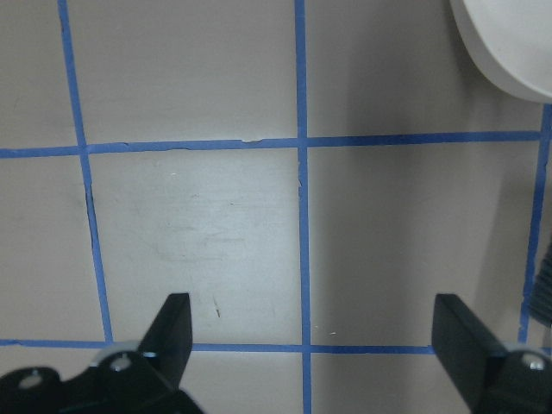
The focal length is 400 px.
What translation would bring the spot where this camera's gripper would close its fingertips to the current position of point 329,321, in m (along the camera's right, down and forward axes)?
(0.042, 0.094, 0.303)

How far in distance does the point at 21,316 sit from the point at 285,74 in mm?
429

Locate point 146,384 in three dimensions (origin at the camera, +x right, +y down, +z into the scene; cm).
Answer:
(-3.0, 3.9, 8.7)

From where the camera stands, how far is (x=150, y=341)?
0.110m

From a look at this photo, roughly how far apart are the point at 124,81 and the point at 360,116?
9.76 inches

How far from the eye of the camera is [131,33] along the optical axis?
0.410 meters

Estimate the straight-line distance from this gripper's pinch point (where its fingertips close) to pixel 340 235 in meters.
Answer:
0.285

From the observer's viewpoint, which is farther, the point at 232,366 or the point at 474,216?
the point at 232,366

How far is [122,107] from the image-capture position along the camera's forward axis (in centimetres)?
42.7

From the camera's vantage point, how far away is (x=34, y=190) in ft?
1.494

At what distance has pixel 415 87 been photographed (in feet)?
1.311

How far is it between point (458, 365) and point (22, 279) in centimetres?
51.3

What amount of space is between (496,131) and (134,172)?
1.243 feet

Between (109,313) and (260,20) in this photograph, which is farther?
(109,313)

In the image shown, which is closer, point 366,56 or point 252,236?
point 366,56

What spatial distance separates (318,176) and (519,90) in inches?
7.66

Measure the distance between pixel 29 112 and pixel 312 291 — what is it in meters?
0.367

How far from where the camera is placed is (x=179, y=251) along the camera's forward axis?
458mm

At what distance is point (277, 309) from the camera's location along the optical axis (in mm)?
464

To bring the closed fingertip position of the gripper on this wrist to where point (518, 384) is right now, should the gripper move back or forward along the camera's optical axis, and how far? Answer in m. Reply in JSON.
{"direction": "back", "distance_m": 0.073}

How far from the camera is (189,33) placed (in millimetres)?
405

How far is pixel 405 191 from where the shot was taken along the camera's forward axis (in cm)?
42.3

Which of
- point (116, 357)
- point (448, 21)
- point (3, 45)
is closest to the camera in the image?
point (116, 357)

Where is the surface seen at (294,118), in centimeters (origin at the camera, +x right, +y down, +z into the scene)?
(1.2, -9.0, 41.6)

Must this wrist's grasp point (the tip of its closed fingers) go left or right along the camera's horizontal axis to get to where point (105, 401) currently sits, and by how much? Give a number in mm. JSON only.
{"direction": "left", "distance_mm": 50}

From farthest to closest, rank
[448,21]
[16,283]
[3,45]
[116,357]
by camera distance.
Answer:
[16,283] > [3,45] > [448,21] > [116,357]

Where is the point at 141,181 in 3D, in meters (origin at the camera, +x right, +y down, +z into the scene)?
(-0.156, -0.026, 0.444)
